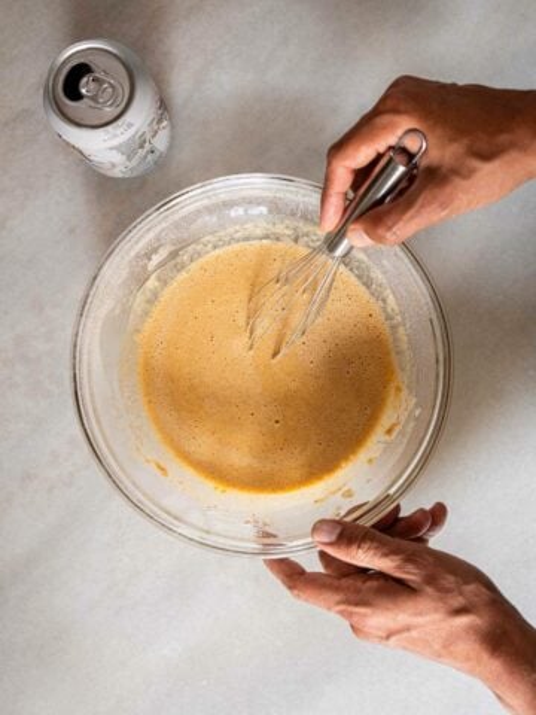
Q1. how far away is the metal whisk at (325, 261) from the camera in this shot
A1. Roughly 33.7 inches.

Q2. What depth would a depth sensor at the camera report for the silver can at (107, 107)?
A2. Roughly 31.2 inches from the viewpoint.

Q3. How far from the camera would you say the bowl rim is?
A3. Close to 33.2 inches.

Q4. Less than 59 inches from the camera: is that where the point at (316, 78) is?
A4. yes

